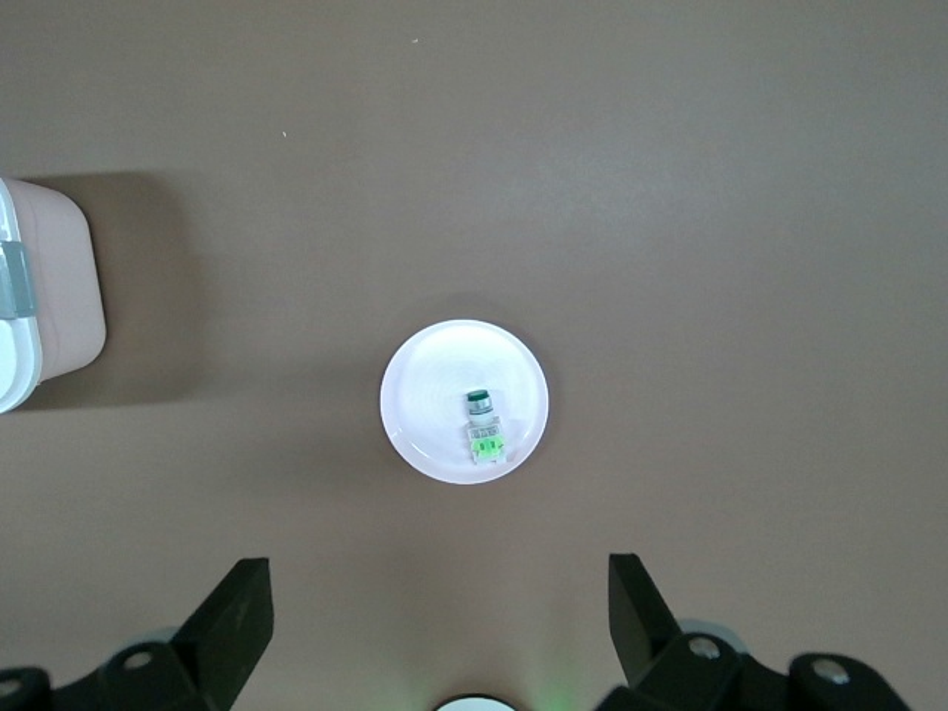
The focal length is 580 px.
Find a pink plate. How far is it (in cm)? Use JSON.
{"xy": [424, 402], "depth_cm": 64.1}
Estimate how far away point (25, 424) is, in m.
0.669
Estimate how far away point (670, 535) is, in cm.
66.2
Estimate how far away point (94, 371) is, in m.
0.654
